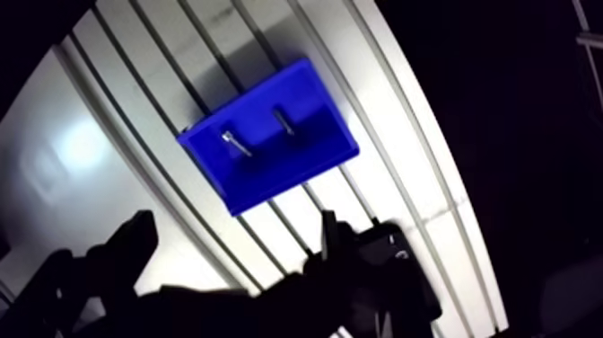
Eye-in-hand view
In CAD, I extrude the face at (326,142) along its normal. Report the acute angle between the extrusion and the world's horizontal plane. 10 degrees.
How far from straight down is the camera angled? 24 degrees.
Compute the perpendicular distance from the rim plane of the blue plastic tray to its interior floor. 0.07 m.
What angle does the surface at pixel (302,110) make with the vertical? 90 degrees.
